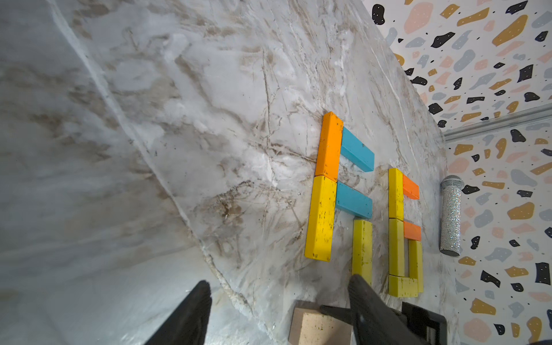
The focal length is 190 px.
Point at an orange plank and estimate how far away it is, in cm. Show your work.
Position in the image: (332, 125)
Endpoints: (326, 176), (333, 113)
Size in pixels = sqrt((333 - 326)**2 + (176 - 113)**2) = 63 px
Real size ~ 8.6 cm
Distance from the camera = focal length * real size / size in pixels = 190 * 8.6 / 63 = 25.9 cm
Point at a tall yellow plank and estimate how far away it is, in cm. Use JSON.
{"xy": [325, 187], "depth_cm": 23.2}
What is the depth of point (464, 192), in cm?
68.6
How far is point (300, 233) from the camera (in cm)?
21.8
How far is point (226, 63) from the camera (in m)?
0.186
